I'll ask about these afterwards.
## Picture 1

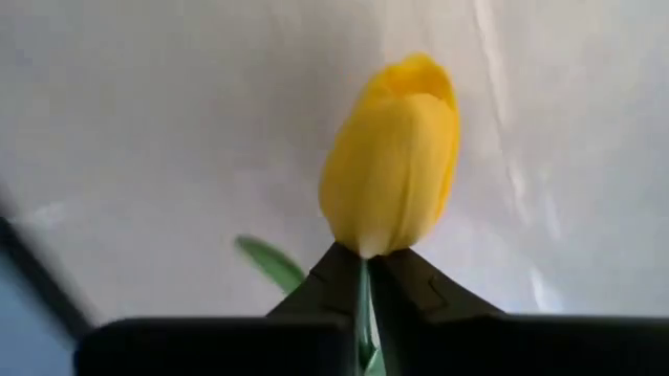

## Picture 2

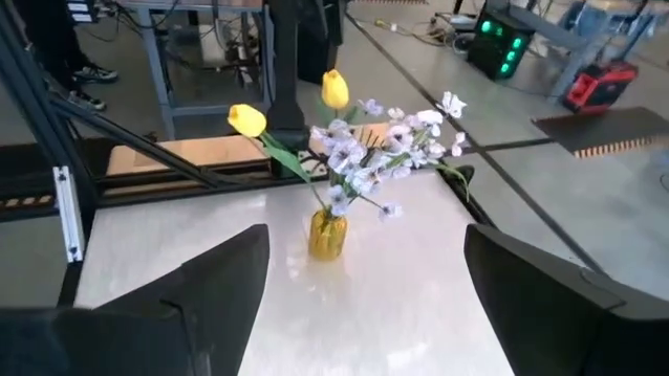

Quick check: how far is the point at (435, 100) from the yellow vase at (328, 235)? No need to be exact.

roughly 2.50 m

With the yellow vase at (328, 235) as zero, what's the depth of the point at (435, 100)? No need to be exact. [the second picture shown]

By about 2.22 m.

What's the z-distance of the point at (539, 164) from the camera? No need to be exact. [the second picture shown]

I'd estimate 2.31 m.

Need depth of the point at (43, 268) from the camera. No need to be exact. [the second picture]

It's about 0.54 m away.

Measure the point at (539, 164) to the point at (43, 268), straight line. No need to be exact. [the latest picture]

That's roughly 2.59 m.

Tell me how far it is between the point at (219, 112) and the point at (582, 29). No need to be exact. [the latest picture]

Roughly 2.86 m in a straight line.

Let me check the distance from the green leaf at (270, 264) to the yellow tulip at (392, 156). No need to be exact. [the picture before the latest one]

roughly 0.09 m

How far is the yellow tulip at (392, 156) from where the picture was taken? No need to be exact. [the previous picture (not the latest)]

The depth is 0.09 m.

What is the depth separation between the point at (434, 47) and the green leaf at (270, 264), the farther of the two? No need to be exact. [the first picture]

0.04 m more distance.

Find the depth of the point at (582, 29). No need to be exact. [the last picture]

Roughly 2.69 m from the viewpoint.

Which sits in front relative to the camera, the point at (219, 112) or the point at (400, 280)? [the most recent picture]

The point at (400, 280), by the look of it.

